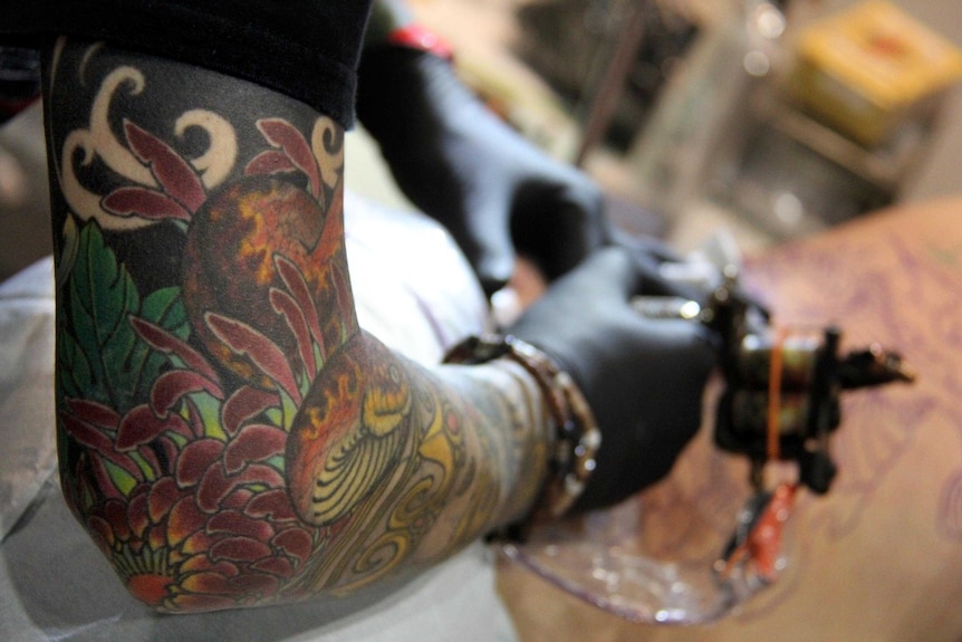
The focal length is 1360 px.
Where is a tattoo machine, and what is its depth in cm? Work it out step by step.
Pixel: (776, 412)
Edges: (736, 262), (773, 580)
Apparent size = sqrt((773 - 736)**2 + (580 - 262)**2) = 320 px
Physical size ~ 13.9 cm
Distance from the camera = focal length * physical size / apparent size = 1360 * 13.9 / 320 = 59.1 cm
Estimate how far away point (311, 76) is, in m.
0.380
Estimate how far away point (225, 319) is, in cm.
38.2
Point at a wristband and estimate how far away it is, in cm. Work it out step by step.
Pixel: (565, 418)
Edges: (509, 335), (574, 502)
Apparent size = sqrt((574 - 509)**2 + (502 - 335)**2) = 179 px
Physical size ~ 7.0 cm
Distance from the camera = focal length * physical size / apparent size = 1360 * 7.0 / 179 = 53.2 cm
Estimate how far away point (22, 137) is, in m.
0.516
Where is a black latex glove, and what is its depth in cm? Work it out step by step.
Pixel: (624, 367)
Edges: (595, 254), (653, 481)
Apparent size = sqrt((653 - 595)**2 + (481 - 254)**2) = 234 px
Physical size ~ 10.1 cm
Distance from the camera = focal length * physical size / apparent size = 1360 * 10.1 / 234 = 58.7 cm
